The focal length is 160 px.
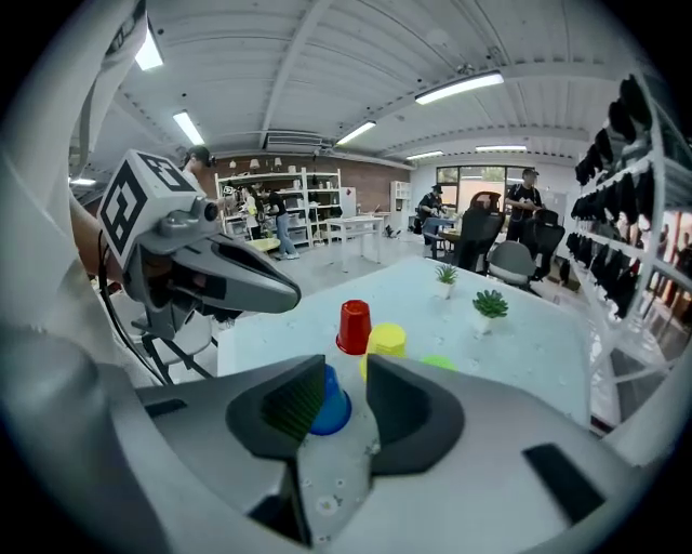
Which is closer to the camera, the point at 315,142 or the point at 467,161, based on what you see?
the point at 315,142

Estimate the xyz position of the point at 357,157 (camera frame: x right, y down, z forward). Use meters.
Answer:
(0.359, -3.444, 4.207)

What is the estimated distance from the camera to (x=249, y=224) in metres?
2.770

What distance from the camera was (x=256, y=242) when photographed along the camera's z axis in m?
1.513

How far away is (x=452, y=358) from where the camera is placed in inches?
9.15

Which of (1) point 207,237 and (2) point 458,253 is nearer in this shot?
(1) point 207,237

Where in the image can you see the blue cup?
[324, 406]

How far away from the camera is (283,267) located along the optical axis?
9.641 feet

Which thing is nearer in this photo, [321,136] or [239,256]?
[239,256]

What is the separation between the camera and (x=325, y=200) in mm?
4226

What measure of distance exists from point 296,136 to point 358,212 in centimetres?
271.8

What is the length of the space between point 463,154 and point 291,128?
510.5cm

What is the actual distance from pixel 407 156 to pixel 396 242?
3160mm

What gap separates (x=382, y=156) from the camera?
14.942 feet

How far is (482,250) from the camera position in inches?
44.91

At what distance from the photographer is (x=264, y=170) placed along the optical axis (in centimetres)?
323.3

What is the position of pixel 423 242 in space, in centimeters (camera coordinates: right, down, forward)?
(215.0, -86.7, 420.6)

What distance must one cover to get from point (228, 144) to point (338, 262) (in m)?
3.767
